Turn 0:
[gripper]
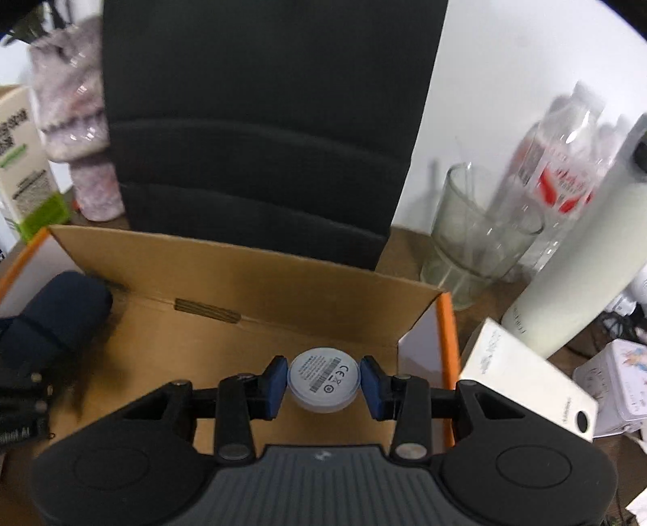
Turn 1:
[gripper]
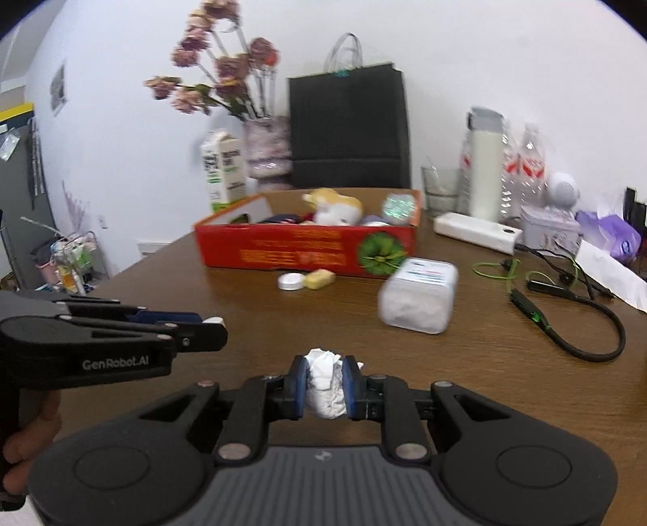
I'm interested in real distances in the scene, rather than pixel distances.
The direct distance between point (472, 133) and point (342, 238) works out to 32.2 centimeters.
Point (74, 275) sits 131.5 centimeters from the camera.
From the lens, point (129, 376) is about 10.3 centimeters away.
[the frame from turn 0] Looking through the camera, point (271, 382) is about 10.3 centimeters away.
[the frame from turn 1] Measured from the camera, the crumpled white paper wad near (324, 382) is 11.8 centimeters away.
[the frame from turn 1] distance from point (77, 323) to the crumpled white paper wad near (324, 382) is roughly 12.1 centimeters
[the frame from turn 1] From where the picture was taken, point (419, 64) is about 49.1 centimeters away.
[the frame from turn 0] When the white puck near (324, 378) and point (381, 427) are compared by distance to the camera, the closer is the white puck near (324, 378).
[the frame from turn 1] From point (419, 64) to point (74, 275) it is 190.9 centimeters.
